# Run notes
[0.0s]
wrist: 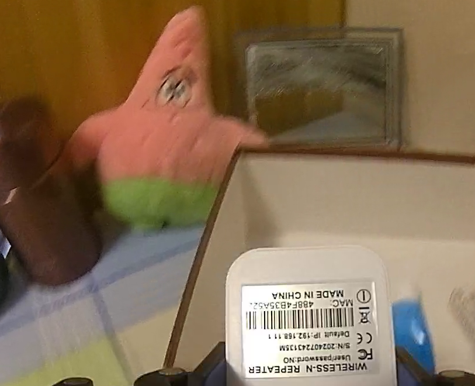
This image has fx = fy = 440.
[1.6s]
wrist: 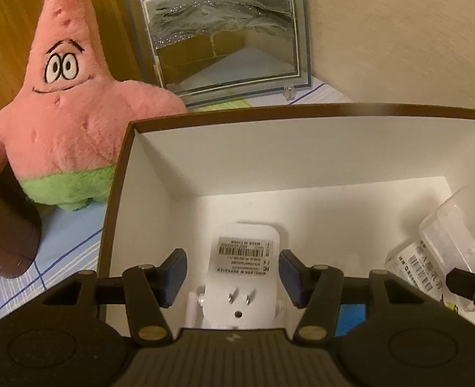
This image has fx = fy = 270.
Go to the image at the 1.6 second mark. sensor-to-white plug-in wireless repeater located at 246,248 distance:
21.9 cm
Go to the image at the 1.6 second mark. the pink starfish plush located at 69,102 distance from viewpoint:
19.7 cm
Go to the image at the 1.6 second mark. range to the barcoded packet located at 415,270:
20.1 cm
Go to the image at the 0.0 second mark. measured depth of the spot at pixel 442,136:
53.9 cm
